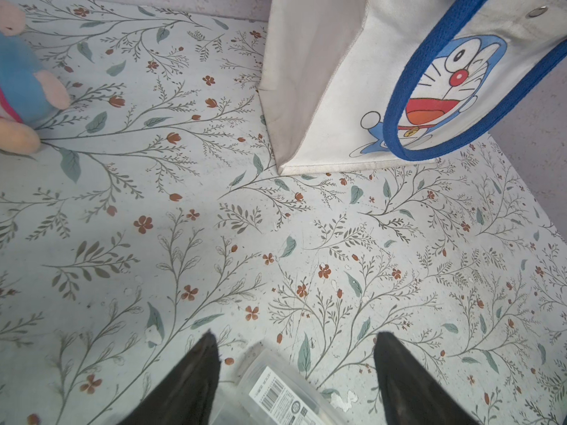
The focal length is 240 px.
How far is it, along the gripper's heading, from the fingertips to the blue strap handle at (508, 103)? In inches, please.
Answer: 9.0 inches
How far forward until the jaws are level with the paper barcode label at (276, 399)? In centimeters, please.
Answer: 5.0 centimeters
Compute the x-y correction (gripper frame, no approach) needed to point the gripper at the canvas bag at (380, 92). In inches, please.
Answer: right by 2.9 inches, up by 3.1 inches
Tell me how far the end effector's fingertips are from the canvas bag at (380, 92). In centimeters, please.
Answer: 21.7 centimeters
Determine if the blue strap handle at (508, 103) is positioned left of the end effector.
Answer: no
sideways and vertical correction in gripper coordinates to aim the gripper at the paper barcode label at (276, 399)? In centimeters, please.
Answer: left by 2.3 centimeters, down by 13.7 centimeters
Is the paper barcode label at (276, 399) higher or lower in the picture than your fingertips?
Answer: lower
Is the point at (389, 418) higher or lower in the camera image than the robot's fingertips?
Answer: lower
